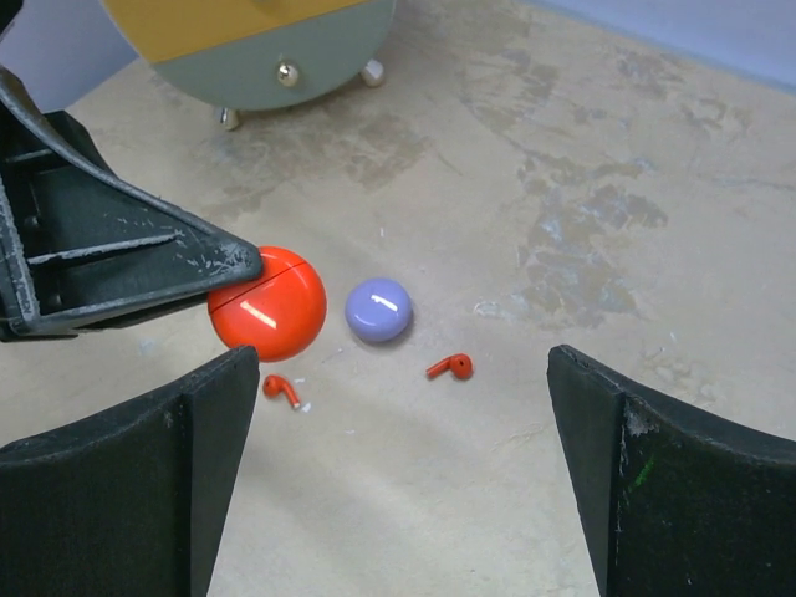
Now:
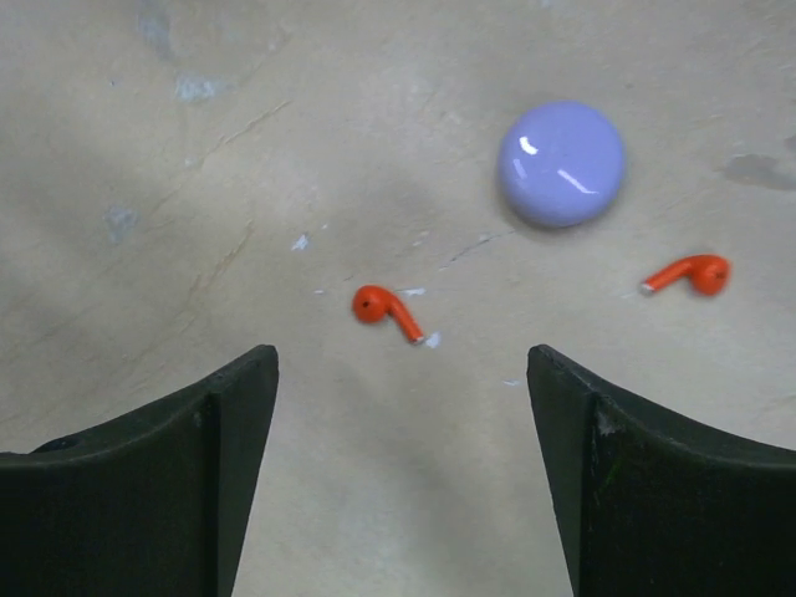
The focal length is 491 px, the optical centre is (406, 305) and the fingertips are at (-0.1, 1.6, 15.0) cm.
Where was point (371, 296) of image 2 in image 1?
[271, 380]
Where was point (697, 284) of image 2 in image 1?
[456, 372]
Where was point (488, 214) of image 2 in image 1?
[343, 338]
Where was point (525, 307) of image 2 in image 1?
[360, 388]
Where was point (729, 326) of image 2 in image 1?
[476, 396]
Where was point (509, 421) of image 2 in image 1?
[346, 455]
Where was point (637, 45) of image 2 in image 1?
[428, 251]
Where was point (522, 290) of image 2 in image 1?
[360, 378]
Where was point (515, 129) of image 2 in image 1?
[355, 291]
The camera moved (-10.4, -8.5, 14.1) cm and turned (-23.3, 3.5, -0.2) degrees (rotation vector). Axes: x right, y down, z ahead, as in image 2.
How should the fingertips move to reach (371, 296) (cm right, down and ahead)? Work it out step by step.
Match in image 1: (271, 380)
Lens distortion: small
Corrected for the turn = (271, 380) rotated by (23.3, -3.5, 0.2) degrees = (234, 176)
Shift in x = 234 - 371 = -137 px
Pixels from centre = 234 - 406 = -172 px
Depth = (focal length · move right - pixels from centre · move ahead) / shift = (491 · (-10.4) - (-172) · 14.1) / (-137) = (-5106.4 - (-2425.2)) / (-137) = -2681.2 / (-137) = 19.6 cm
Right of the camera = (x - centre x) · depth / focal length = (371 - 406) · 19.6 / 491 = -1.4 cm
Down from the camera = (y - centre y) · depth / focal length = (296 - 305) · 19.6 / 491 = -0.4 cm
From the fingertips = (right, down, depth) - fingertips = (-1.4, -0.4, 19.6) - (-0.1, 1.6, 15.0) = (-1.3, -2.0, 4.6) cm
Would the fingertips close on that exact spot? no
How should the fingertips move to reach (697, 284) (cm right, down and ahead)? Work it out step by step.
Match in image 1: (456, 372)
Lens distortion: small
Corrected for the turn = (456, 372) rotated by (23.3, -3.5, 0.2) degrees = (427, 169)
Shift in x = 427 - 697 = -270 px
Pixels from centre = 427 - 406 = 21 px
Depth = (focal length · move right - pixels from centre · move ahead) / shift = (491 · (-10.4) - 21 · 14.1) / (-270) = (-5106.4 - 296.1) / (-270) = -5402.5 / (-270) = 20.0 cm
Right of the camera ≈ 12.0 cm
Down from the camera ≈ -0.9 cm
From the fingertips = (right, down, depth) - fingertips = (12.0, -0.9, 20.0) - (-0.1, 1.6, 15.0) = (12.1, -2.5, 5.0) cm
Would the fingertips close on that exact spot? no
